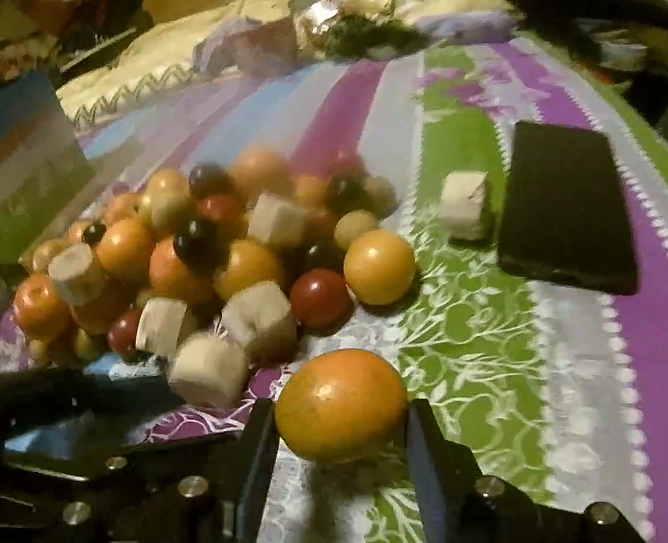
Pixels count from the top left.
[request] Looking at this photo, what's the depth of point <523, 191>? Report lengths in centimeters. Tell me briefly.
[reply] The z-distance from the camera to point <523, 191> is 20.9cm.
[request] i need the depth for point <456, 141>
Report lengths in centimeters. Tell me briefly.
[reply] From the viewpoint of this photo, point <456, 141> is 27.8cm away.
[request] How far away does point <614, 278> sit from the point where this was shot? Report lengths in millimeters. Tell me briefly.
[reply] The estimated depth of point <614, 278> from the camera is 153mm.
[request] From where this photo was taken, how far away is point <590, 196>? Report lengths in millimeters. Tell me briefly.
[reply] The camera is separated from point <590, 196> by 194mm.
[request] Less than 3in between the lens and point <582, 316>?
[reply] No
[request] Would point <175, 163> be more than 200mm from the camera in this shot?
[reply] Yes
